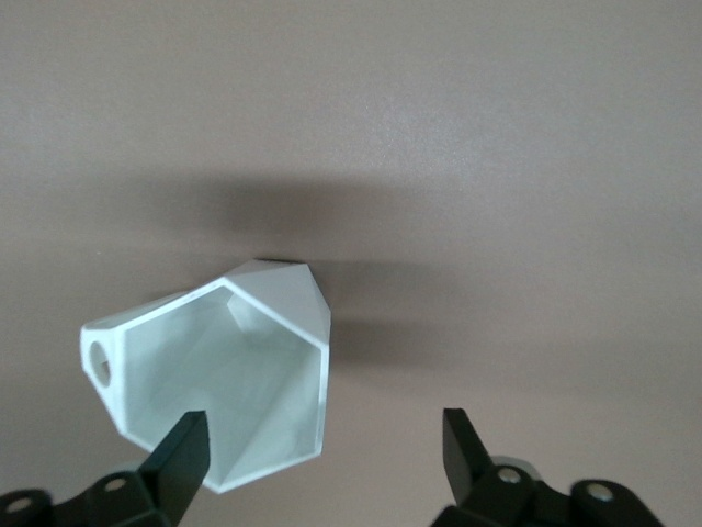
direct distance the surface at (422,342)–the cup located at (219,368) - 119 mm
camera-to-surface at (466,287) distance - 253 mm
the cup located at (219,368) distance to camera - 221 mm
